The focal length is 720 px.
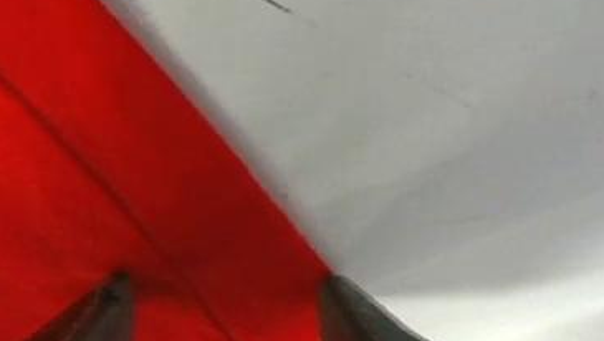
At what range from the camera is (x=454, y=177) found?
0.131 metres

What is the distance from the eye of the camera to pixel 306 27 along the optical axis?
105 mm

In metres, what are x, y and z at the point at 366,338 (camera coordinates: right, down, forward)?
(0.009, 0.024, 0.102)

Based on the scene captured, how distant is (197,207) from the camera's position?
0.434ft

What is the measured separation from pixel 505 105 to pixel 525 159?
0.046 feet

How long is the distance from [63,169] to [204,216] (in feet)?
0.090

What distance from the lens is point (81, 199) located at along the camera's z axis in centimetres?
12.9

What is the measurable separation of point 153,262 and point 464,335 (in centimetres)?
7.5

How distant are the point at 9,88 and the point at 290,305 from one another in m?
0.076

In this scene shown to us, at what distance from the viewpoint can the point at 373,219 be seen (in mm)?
138

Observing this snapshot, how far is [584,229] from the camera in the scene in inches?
5.61

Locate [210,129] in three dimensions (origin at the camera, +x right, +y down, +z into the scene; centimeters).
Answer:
(-1.5, -0.7, 11.8)

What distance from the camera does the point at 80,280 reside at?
5.81 inches

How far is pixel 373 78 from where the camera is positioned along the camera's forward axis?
0.113 metres

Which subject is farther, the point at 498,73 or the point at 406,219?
the point at 406,219

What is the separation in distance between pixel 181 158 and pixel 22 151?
0.028 m

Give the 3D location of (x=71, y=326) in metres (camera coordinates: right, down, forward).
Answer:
(-0.035, 0.023, 0.104)

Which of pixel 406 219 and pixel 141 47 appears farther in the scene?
pixel 406 219

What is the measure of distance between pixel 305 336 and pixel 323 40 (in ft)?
0.269

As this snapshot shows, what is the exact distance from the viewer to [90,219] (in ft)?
0.438
